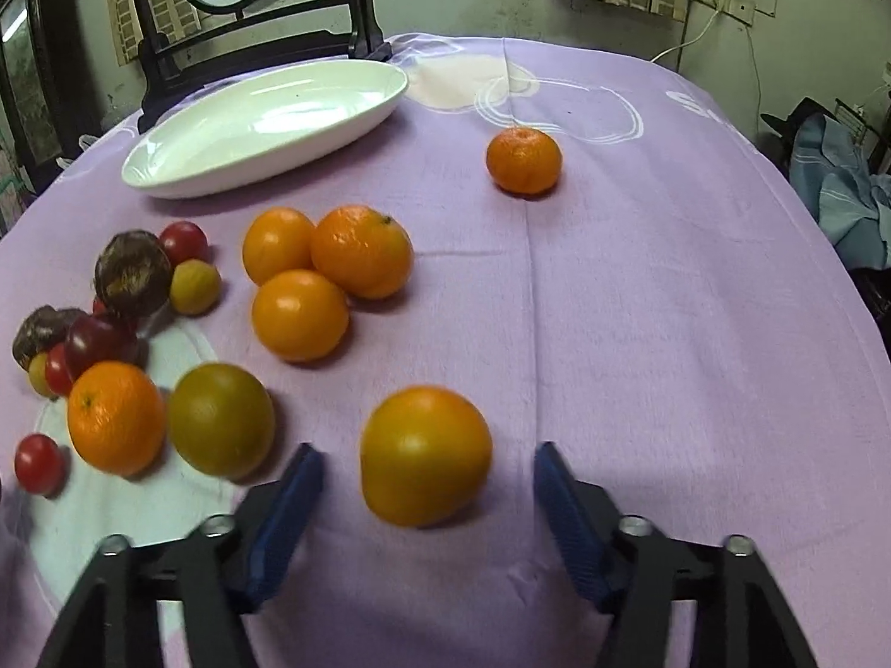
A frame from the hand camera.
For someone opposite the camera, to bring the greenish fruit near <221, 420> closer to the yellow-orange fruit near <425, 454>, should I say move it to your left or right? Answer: left
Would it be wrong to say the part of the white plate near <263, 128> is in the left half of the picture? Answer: no
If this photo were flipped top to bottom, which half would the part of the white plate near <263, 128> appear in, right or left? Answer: left
